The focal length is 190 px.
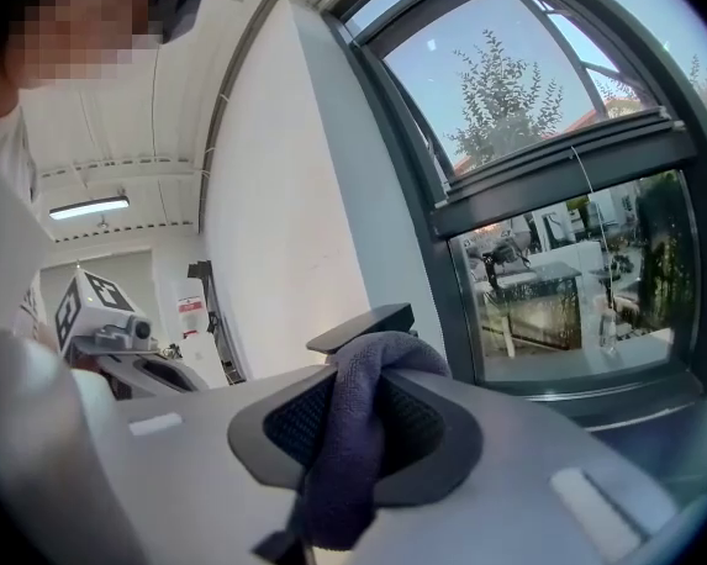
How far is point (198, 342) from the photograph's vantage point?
128.7 cm

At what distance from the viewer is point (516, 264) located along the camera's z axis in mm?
426

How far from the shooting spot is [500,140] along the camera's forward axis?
32.4cm

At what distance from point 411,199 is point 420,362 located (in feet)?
1.427

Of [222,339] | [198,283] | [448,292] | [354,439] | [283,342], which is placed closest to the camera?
[354,439]

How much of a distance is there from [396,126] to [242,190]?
669mm

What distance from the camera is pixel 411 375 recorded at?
88 millimetres

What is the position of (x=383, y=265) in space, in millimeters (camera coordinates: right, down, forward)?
(52, -29, 324)

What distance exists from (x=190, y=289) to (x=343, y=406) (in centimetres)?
186.5

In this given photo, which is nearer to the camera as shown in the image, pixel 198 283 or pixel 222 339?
pixel 198 283

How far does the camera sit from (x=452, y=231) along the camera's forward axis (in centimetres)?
43.9

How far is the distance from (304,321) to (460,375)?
1.541 ft

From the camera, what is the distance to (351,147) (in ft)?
1.072

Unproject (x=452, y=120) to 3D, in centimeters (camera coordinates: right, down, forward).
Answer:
(28.2, -46.8, 38.9)

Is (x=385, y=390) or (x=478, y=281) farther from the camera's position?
(x=478, y=281)

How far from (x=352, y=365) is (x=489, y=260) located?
22.36 inches

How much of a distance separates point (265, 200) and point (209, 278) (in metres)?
2.618

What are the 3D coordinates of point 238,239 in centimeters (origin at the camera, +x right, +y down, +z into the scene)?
(-56.3, -20.4, 82.2)

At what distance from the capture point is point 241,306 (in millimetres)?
1036

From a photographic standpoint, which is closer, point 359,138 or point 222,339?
point 359,138

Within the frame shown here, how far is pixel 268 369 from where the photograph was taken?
867 mm

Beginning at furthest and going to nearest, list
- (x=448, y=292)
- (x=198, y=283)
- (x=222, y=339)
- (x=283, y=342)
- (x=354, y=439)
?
(x=222, y=339) > (x=198, y=283) > (x=283, y=342) > (x=448, y=292) > (x=354, y=439)

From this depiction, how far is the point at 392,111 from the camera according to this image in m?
0.439
